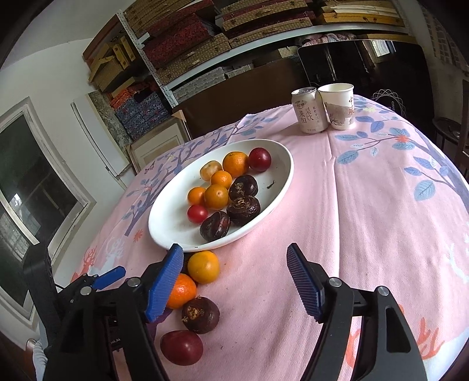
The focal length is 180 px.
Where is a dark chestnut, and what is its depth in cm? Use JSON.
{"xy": [201, 314], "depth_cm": 14.7}
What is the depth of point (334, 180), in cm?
21.7
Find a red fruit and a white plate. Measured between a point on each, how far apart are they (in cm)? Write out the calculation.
Red fruit: at (259, 160), depth ≈ 27.6 cm
White plate: at (170, 226), depth ≈ 28.3 cm
Gap across the image ≈ 18.0 cm
Depth gap = 28.3 - 27.6 = 0.7 cm
Distance = √(gap across the image² + depth gap²) = √(18.0² + 0.7²) = 18.0 cm
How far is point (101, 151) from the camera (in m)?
1.157
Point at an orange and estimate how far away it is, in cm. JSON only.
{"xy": [184, 290], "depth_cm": 16.4}
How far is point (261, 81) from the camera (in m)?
0.910
